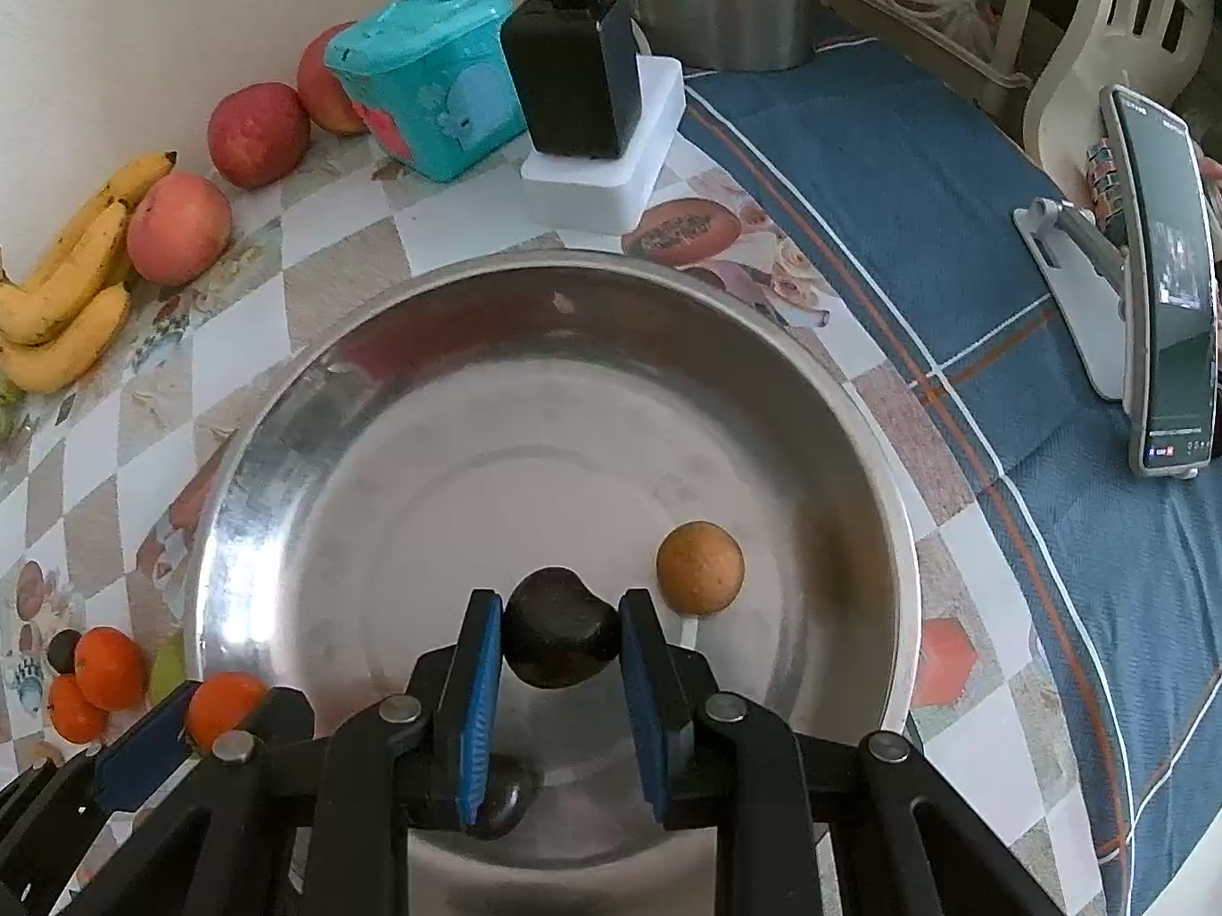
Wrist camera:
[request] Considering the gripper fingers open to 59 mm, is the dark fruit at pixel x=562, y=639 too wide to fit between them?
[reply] No.
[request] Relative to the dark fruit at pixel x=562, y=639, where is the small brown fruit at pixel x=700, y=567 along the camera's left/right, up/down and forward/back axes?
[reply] Right by 39 mm, up by 8 mm, forward by 36 mm.
